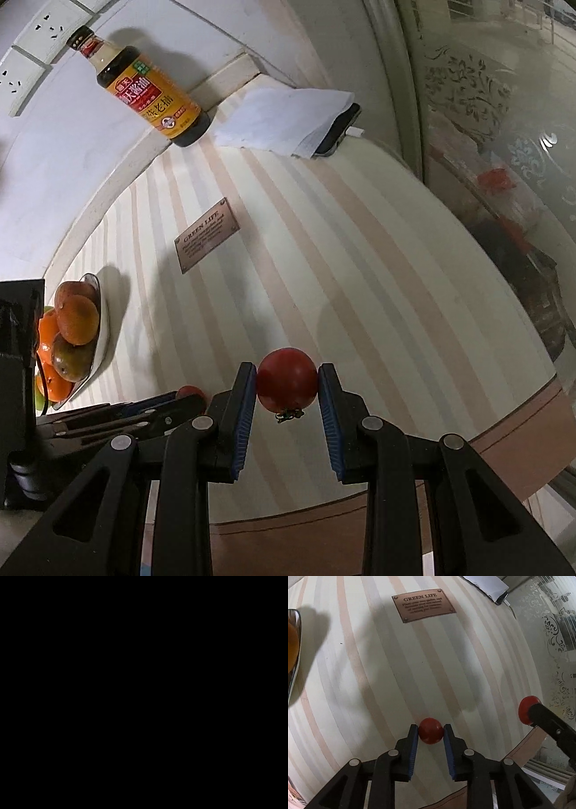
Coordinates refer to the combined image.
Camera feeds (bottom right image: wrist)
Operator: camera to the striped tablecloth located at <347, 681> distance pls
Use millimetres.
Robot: 119 mm
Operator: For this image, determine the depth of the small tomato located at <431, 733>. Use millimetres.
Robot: 119 mm
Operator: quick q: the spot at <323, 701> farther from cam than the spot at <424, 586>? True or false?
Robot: false
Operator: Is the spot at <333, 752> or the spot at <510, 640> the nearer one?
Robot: the spot at <333, 752>
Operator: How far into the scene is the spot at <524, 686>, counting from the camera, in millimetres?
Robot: 185 mm
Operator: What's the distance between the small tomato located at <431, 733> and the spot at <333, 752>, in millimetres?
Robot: 120 mm
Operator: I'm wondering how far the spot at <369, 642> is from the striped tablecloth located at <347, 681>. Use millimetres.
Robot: 49 mm
